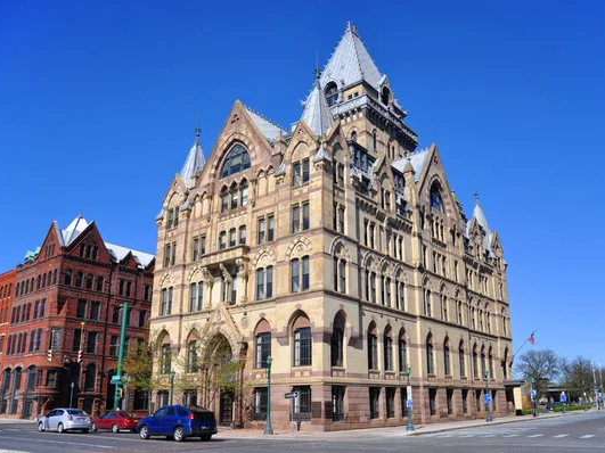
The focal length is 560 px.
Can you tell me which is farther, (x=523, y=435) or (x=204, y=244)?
(x=204, y=244)

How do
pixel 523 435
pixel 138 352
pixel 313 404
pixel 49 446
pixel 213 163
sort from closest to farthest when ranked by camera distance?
1. pixel 49 446
2. pixel 523 435
3. pixel 313 404
4. pixel 213 163
5. pixel 138 352

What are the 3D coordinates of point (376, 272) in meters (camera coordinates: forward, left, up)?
(45.52, -5.99, -3.73)

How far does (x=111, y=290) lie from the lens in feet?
227

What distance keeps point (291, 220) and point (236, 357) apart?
11094 mm

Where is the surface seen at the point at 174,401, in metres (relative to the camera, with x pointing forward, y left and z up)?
(47.57, 10.67, -14.63)

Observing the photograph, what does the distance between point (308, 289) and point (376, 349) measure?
27.7ft

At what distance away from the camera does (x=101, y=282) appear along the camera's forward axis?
6838cm

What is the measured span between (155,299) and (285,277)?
17.0 m

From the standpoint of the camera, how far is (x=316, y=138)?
43.3 m

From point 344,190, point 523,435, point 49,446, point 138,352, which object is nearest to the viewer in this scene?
point 49,446

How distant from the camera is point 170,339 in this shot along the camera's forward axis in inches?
1967

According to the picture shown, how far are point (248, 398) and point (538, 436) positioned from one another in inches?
804

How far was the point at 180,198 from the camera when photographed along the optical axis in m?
54.3

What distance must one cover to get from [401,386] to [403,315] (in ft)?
19.5

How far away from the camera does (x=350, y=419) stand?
38773mm

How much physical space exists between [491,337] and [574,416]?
44.9 feet

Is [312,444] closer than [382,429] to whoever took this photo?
Yes

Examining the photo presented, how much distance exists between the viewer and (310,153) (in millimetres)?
43248

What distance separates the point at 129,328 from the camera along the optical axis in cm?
7013

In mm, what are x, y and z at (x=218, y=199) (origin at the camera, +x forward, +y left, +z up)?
(50707, 7525, 2396)

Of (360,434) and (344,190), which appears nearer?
(360,434)

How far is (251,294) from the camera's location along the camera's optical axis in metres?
44.4
